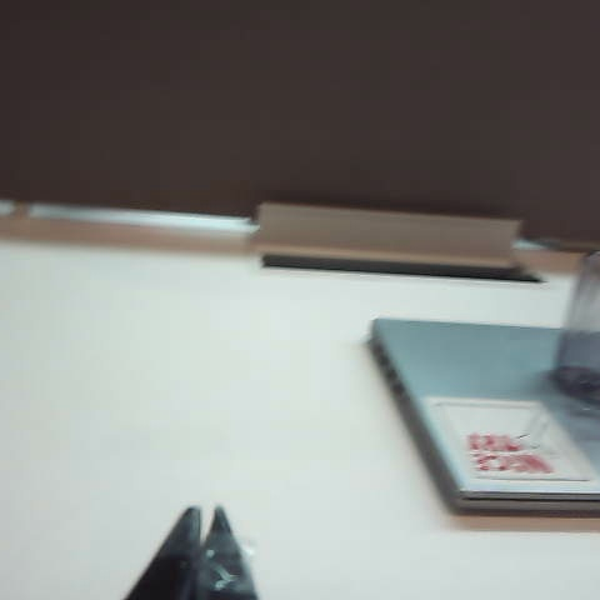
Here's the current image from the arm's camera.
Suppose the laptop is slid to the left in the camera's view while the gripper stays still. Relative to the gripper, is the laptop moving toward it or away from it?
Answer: toward it
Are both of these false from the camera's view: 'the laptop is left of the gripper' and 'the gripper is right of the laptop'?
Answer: yes
